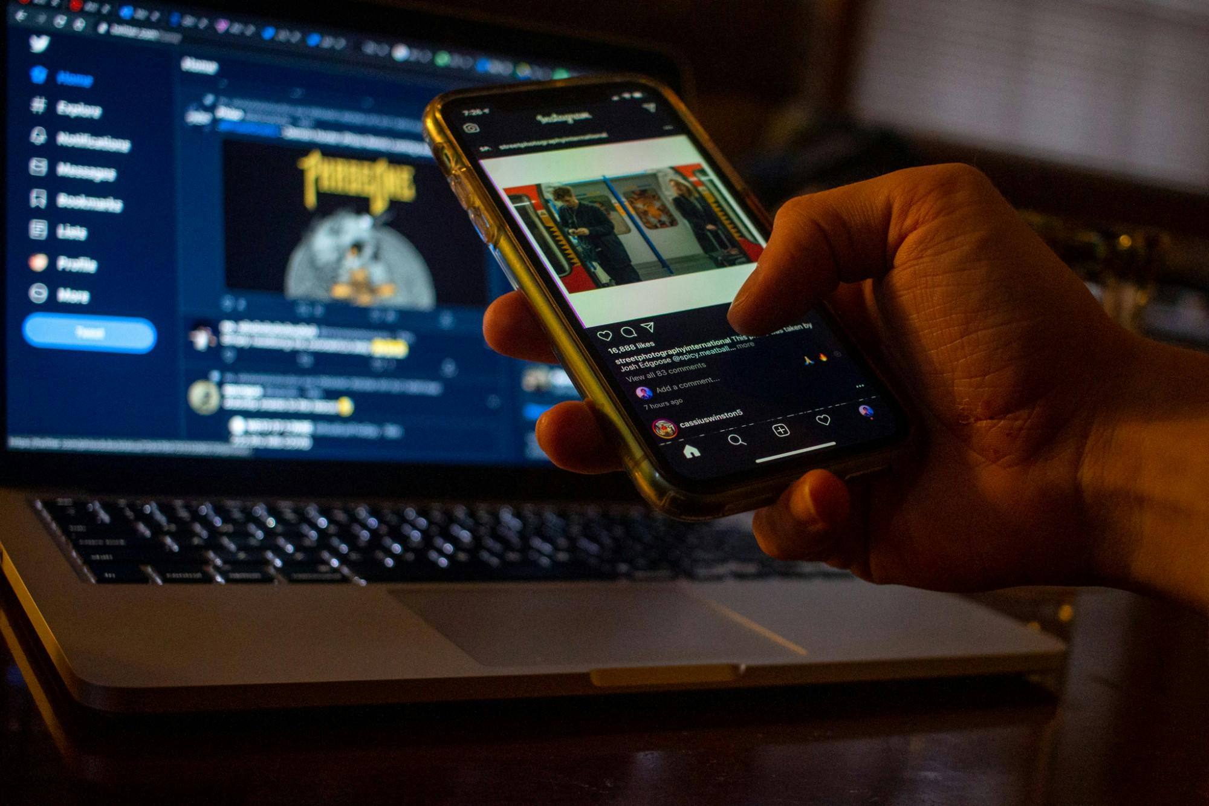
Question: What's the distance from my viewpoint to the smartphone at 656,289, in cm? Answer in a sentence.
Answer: Looking through the camera, the smartphone at 656,289 is about 39.8 cm away.

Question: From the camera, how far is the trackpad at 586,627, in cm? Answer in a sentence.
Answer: The trackpad at 586,627 sits 38.0 cm from the camera.

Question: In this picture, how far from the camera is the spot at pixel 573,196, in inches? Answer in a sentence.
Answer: The spot at pixel 573,196 appears at a camera distance of 16.1 in.

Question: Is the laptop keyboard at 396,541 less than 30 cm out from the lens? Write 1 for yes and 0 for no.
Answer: 0

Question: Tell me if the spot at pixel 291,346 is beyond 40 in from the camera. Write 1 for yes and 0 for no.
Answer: 0

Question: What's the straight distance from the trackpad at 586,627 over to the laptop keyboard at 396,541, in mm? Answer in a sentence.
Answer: The Euclidean distance from the trackpad at 586,627 to the laptop keyboard at 396,541 measures 82 mm.

